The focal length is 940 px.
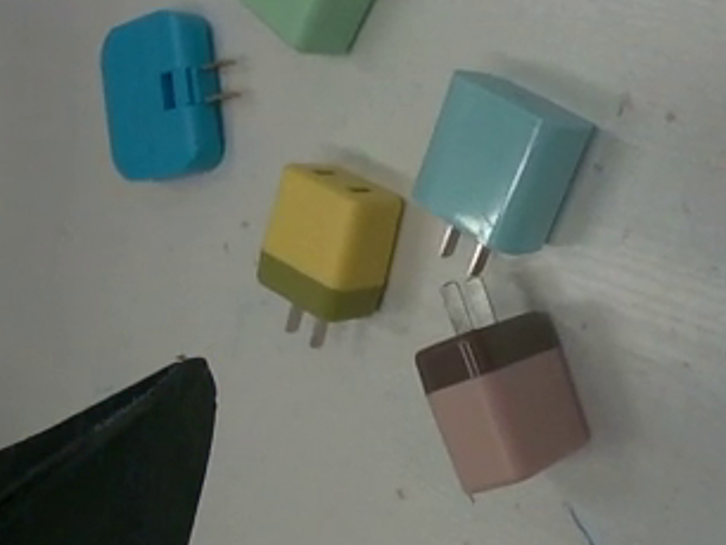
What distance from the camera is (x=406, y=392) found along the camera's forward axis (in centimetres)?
33.1

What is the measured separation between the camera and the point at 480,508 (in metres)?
0.313

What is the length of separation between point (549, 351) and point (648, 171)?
0.062 metres

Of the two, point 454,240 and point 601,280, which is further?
point 454,240

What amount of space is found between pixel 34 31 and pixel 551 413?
33.0cm

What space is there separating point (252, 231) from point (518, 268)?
12.5 centimetres

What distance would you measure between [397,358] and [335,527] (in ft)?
0.252

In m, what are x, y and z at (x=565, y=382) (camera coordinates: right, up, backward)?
(0.062, -0.034, -0.280)

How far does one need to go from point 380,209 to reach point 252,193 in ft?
0.258

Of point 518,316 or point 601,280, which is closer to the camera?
point 601,280

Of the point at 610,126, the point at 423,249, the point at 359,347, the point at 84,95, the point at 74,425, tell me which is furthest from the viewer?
the point at 84,95

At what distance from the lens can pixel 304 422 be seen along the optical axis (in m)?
0.368

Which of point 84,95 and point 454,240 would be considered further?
point 84,95

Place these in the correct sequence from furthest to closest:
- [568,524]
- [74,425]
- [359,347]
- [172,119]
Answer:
[172,119] → [359,347] → [568,524] → [74,425]

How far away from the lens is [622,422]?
0.273m

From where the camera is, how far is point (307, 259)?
1.050 feet

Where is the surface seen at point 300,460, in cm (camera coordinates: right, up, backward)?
(-2.4, -7.4, -37.2)

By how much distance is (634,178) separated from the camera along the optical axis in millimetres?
263

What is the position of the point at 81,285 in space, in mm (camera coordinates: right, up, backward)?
(-132, -6, -464)

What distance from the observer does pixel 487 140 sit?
10.43 inches

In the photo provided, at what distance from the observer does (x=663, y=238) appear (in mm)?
259

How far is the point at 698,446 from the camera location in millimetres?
257

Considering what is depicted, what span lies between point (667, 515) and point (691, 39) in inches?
5.42
